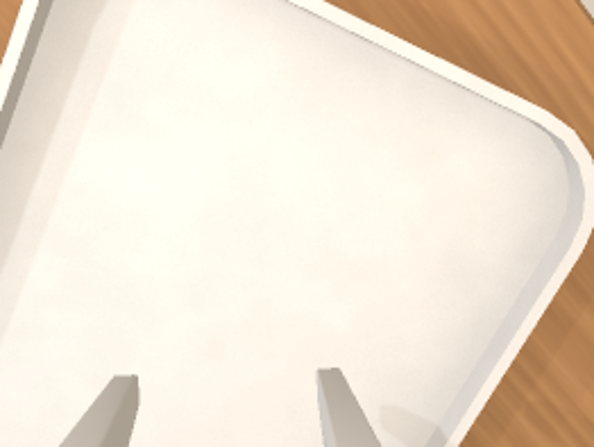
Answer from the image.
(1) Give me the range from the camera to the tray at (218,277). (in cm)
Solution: It's 21.1 centimeters away.
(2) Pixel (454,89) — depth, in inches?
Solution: About 7.7 inches.
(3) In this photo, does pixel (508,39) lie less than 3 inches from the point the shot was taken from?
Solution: no
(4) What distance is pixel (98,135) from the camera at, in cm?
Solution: Maybe 19.7 centimeters.
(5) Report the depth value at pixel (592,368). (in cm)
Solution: Somewhere near 22.7 centimeters.
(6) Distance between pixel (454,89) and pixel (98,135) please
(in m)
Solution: They're about 0.110 meters apart.
